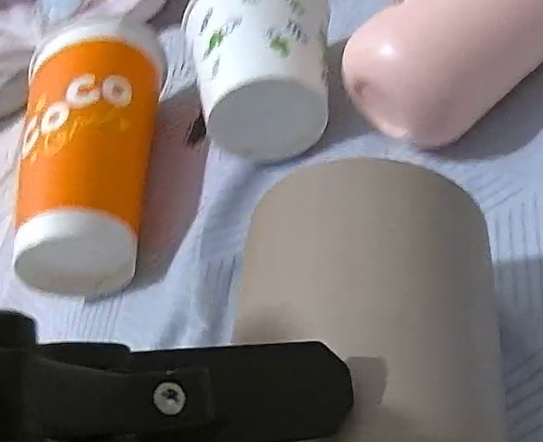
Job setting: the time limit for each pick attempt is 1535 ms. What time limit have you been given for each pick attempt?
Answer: 1535 ms
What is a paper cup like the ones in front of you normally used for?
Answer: It is normally used for holding drinks.
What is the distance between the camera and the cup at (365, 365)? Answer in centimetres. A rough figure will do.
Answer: 11cm
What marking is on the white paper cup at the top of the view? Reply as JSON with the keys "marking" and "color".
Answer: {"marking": "small leaf-like print", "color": "green"}
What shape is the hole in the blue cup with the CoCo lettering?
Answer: The cup with the CoCo lettering is orange, not blue, and no hole is visible in it.
